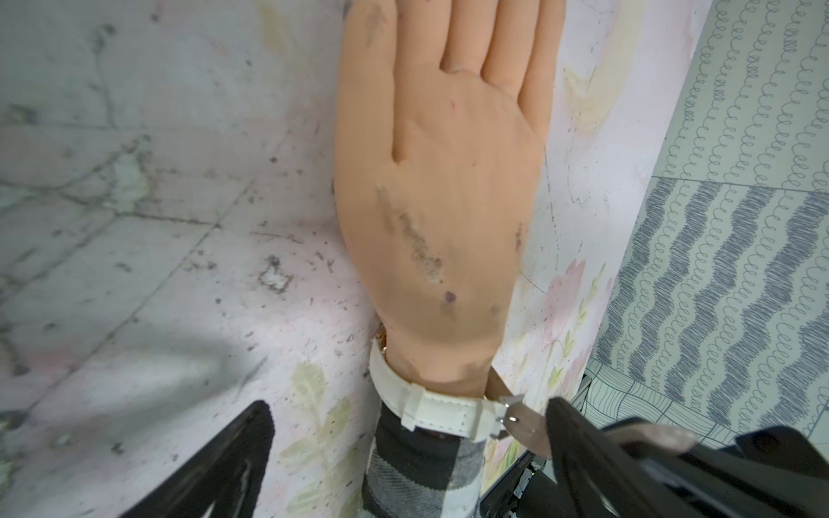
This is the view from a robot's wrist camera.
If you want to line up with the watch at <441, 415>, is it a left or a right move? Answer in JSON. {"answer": "right"}
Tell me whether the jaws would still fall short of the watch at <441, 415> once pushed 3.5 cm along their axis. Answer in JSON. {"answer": false}
